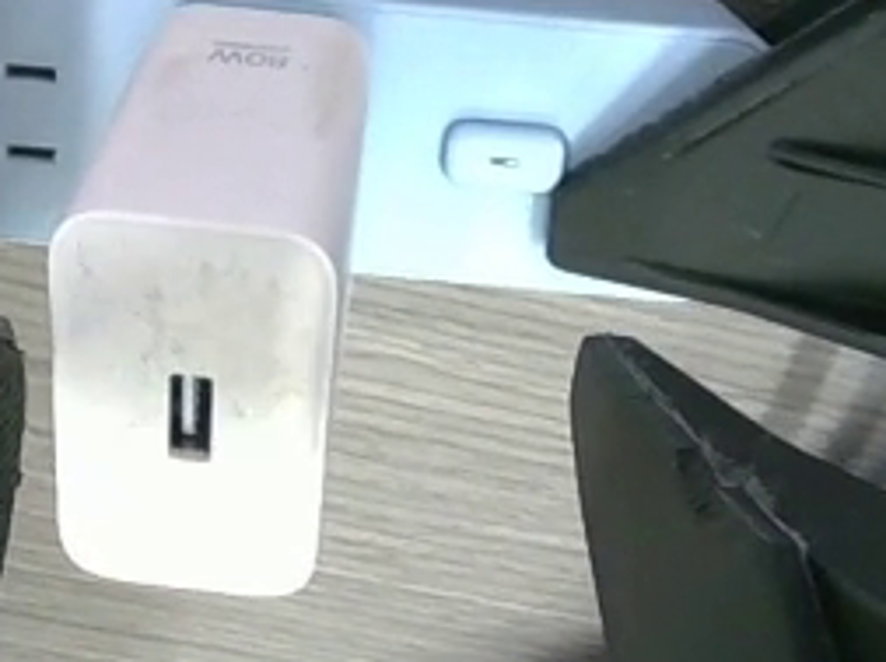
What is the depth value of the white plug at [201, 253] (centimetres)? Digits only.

14.5

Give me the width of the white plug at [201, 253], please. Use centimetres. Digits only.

3.2

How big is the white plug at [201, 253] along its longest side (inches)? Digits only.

3.0

